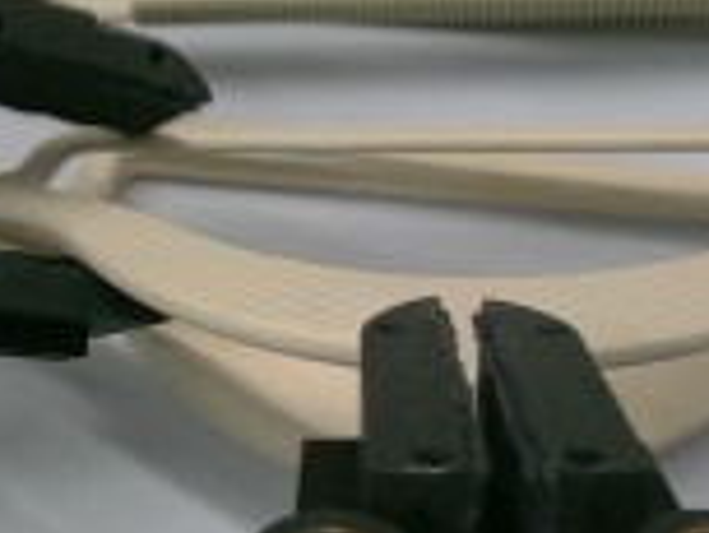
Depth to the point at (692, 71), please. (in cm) The depth is 22.3 centimetres.
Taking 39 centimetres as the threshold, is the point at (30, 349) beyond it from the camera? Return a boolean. False
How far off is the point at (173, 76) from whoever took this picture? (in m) Depth: 0.176 metres.
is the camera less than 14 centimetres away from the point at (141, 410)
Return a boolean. False
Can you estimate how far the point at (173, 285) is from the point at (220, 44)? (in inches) I'd say 4.6 inches.
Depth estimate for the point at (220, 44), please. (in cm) It's about 24.5 centimetres away.
